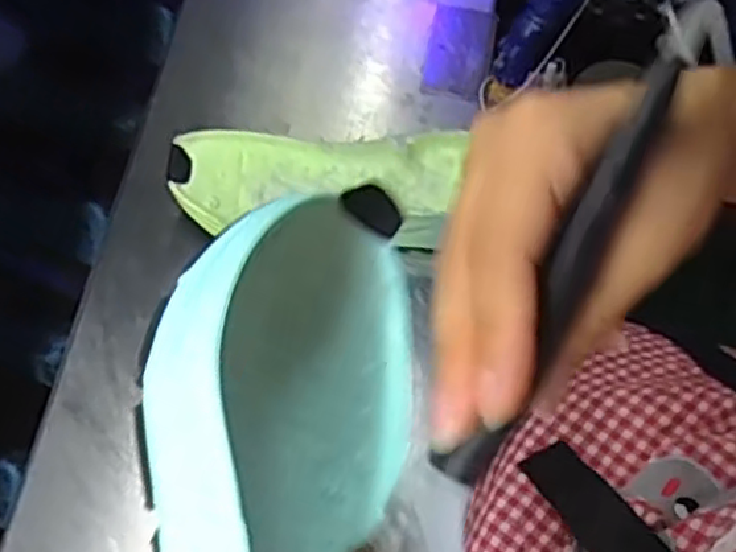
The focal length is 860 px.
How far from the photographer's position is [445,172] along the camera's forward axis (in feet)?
1.951

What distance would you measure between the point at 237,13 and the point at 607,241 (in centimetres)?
52.5

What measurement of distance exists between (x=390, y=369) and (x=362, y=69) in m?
0.424

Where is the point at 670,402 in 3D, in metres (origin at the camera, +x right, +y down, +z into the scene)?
(0.183, 0.076, 0.503)

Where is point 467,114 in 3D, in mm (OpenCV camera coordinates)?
(75, -120, 646)

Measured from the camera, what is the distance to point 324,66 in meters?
0.672

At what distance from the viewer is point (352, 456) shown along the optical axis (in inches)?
10.05

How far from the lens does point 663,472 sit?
0.468 metres

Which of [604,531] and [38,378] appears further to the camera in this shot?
[38,378]

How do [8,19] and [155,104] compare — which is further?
[8,19]

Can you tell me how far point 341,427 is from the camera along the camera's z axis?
257 mm

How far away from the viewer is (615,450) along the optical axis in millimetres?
503

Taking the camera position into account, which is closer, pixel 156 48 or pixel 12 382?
pixel 12 382

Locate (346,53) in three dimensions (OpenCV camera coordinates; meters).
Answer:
(-0.014, -0.170, 0.675)

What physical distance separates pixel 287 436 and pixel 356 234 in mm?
79

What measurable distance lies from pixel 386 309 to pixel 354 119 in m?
0.374

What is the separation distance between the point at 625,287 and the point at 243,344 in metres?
0.101

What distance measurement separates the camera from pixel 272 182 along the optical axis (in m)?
0.590

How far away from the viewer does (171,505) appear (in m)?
0.197

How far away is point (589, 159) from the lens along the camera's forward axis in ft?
0.708

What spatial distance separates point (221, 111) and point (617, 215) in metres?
0.477

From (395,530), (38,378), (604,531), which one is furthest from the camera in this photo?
(38,378)

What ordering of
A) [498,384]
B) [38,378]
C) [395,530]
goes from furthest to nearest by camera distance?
[38,378] > [395,530] > [498,384]
